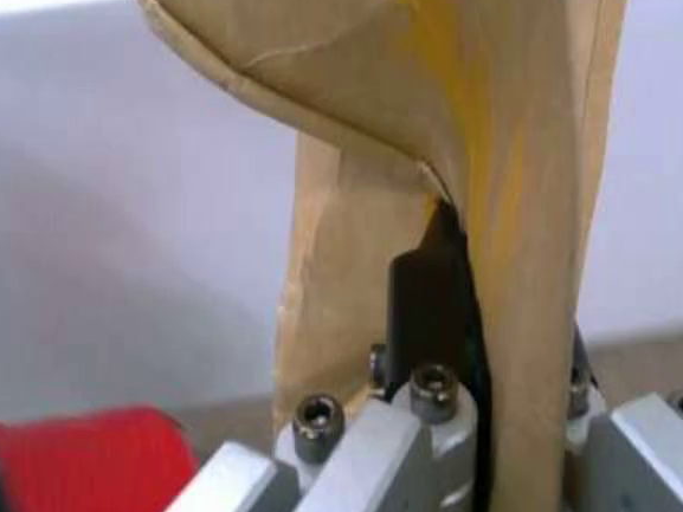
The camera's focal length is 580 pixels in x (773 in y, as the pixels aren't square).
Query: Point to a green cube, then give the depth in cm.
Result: I don't see a green cube.
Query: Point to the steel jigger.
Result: I can't answer that: there isn't a steel jigger in the photo.
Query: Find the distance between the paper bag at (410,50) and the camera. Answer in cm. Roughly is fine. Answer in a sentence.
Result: The paper bag at (410,50) has a depth from the camera of 11 cm.
